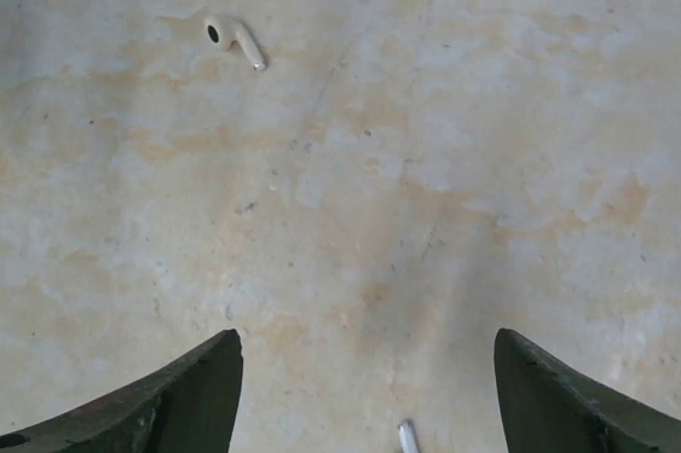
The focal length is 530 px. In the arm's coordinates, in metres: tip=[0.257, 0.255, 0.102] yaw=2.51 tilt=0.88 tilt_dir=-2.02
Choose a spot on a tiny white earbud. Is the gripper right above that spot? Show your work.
Tiny white earbud: pixel (226, 30)
Where the gripper would land: (414, 311)
Offset right in the image ≈ -0.084 m
Offset up in the image ≈ 0.127 m
Image right, in the arm's axes = (cos(yaw), sin(yaw)) = (cos(2.51), sin(2.51)) = (-0.807, 0.590)
Image up, in the arm's axes = (-sin(yaw), cos(yaw)) = (-0.590, -0.807)
Move = offset right × image right + offset up × image up = -0.084 × (-0.807, 0.590) + 0.127 × (-0.590, -0.807) = (-0.007, -0.152) m
Target = tip + move = (0.257, 0.255) + (-0.007, -0.152) = (0.250, 0.103) m
Distance to move = √((-0.007)² + (-0.152)²) = 0.152 m
Lined up (within 0.02 m)? 0.152 ≥ 0.02, so no
